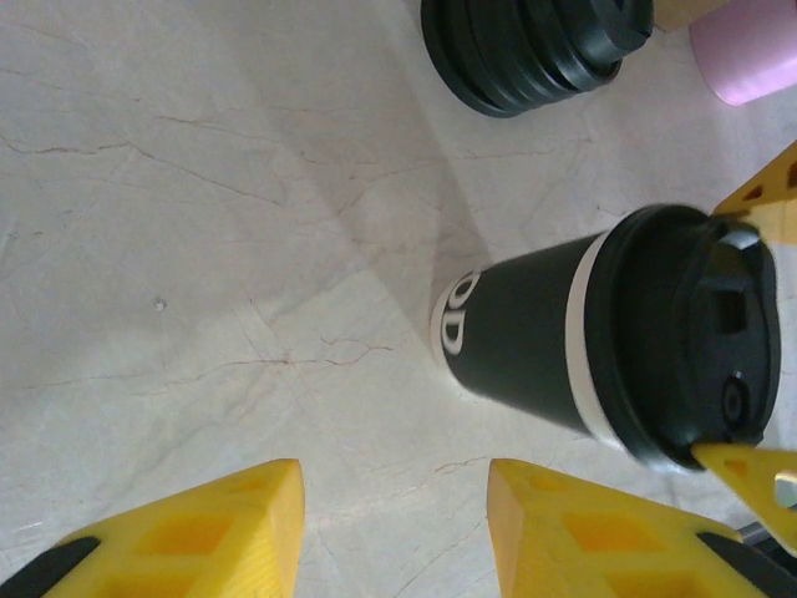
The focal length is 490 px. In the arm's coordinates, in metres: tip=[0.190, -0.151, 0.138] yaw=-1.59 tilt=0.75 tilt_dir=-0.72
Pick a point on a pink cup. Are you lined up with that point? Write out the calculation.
Pink cup: at (742, 42)
Where the gripper would land if lowered straight down: (236, 413)
Offset right in the picture ≈ 0.341 m
Offset up in the picture ≈ 0.244 m
Picture right, in the arm's axes = (cos(yaw), sin(yaw)) = (cos(-1.59), sin(-1.59)) = (-0.019, -1.000)
Picture up, in the arm's axes = (-sin(yaw), cos(yaw)) = (1.000, -0.019)
Move = offset right * picture right + offset up * picture up = 0.341 * (-0.019, -1.000) + 0.244 * (1.000, -0.019) = (0.238, -0.346) m
New position = tip + move = (0.190, -0.151) + (0.238, -0.346) = (0.428, -0.497) m
Distance to move = sqrt(0.238^2 + (-0.346)^2) = 0.420 m
Lined up (within 0.02 m)? 0.420 >= 0.02, so no
